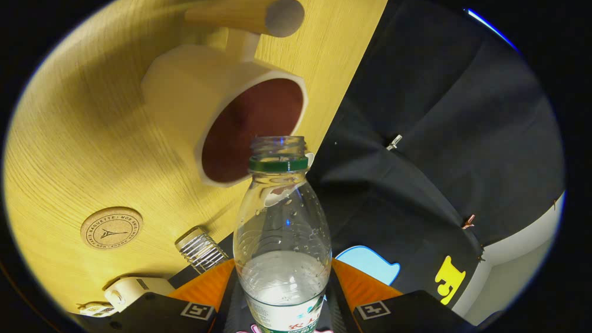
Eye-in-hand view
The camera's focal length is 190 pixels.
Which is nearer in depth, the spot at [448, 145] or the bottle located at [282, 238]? bottle located at [282, 238]
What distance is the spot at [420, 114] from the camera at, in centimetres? 79.4
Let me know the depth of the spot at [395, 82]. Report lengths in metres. 0.782
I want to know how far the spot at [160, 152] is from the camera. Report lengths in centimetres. 19.5
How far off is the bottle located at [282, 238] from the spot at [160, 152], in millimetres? 200
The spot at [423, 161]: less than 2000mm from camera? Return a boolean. true
